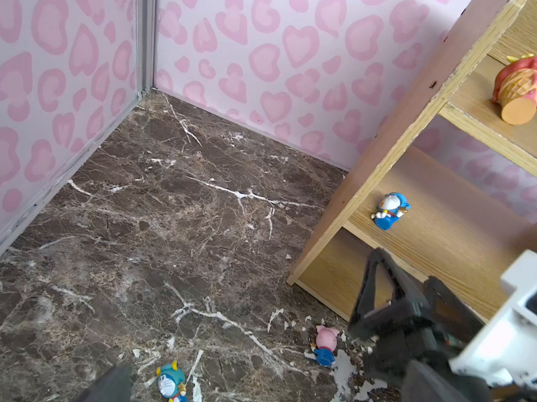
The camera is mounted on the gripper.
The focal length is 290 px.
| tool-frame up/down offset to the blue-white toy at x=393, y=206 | 0.057 m down |
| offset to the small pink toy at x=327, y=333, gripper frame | 0.085 m right; 0.239 m down; 0.235 m forward |
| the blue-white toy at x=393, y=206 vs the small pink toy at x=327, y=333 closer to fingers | The blue-white toy |
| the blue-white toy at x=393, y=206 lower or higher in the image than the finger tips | Higher |
